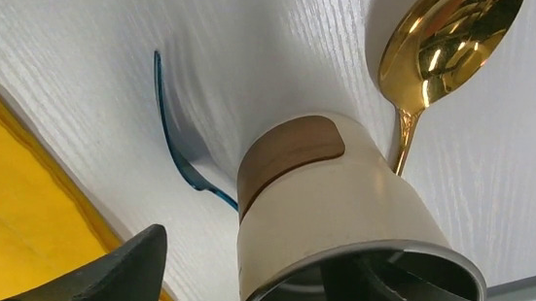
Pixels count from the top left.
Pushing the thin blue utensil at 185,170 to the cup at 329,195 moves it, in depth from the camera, closer
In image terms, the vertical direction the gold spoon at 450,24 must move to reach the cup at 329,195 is down.
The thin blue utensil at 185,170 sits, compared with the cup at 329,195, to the left in the photo.
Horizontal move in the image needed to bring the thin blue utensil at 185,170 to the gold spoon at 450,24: right.
